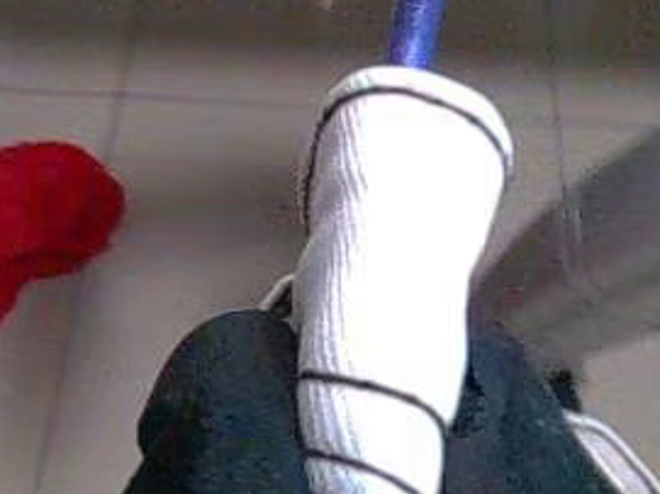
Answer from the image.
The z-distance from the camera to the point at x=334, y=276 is 76 millimetres.
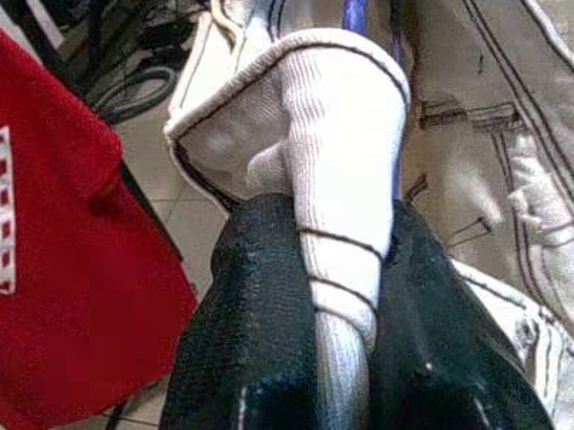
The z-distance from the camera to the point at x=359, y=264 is 70 millimetres.
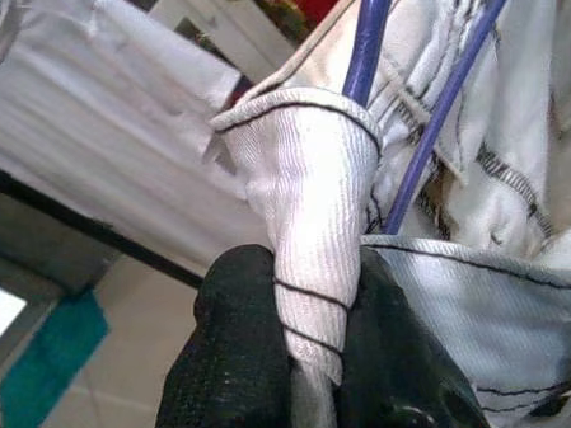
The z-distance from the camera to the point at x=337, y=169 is 74 millimetres.
